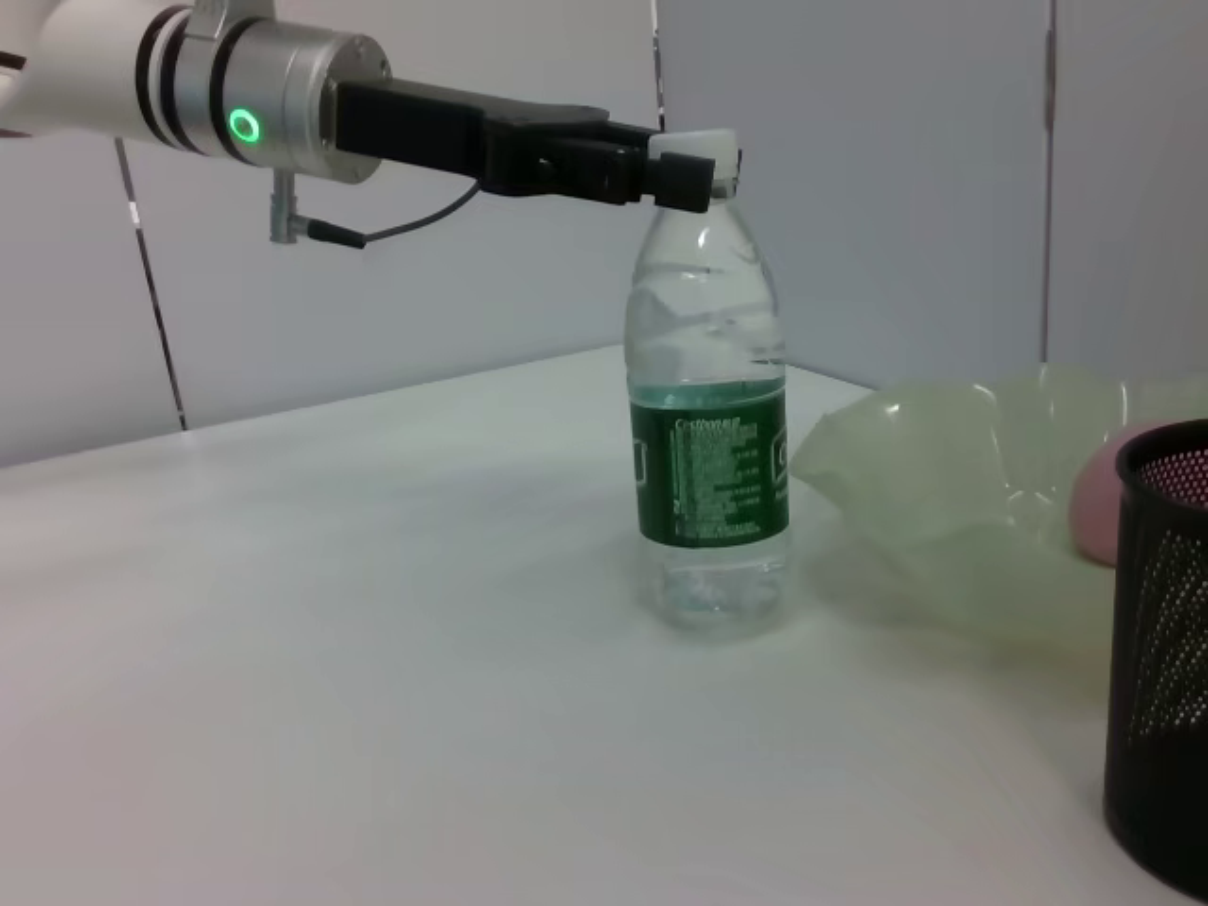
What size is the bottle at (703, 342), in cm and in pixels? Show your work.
True span ~ 19.0 cm
Edges: (691, 134), (722, 633)
Span in pixels = sqrt((722 - 691)**2 + (633 - 134)**2) = 500 px
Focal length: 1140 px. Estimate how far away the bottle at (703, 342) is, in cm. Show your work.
Depth = focal length * true span / span in pixels = 1140 * 19.0 / 500 = 43.3 cm
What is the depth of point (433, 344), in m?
0.883
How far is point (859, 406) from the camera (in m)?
0.524
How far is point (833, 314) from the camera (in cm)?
76.9
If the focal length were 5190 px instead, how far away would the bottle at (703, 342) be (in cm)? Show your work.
Depth = focal length * true span / span in pixels = 5190 * 19.0 / 500 = 197.2 cm
